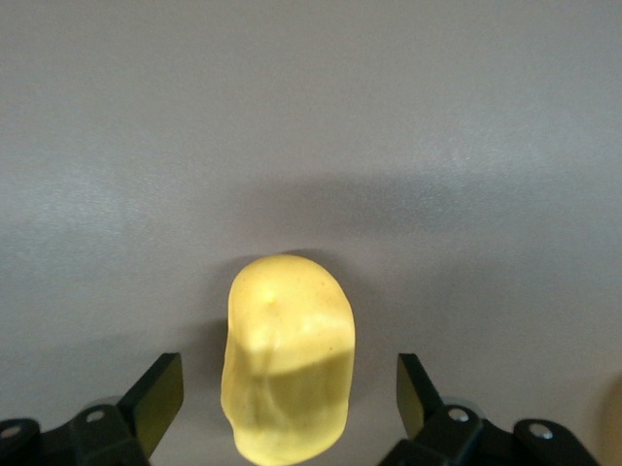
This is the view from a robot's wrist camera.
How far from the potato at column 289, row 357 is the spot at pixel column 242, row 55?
14.5 centimeters
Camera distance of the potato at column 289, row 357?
14.6 centimeters
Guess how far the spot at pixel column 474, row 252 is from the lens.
20.7 centimeters
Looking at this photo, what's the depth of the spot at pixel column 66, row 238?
18.3 centimeters
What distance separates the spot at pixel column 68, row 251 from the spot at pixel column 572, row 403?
29.1 centimeters
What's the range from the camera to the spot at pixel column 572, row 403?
22.1 centimeters
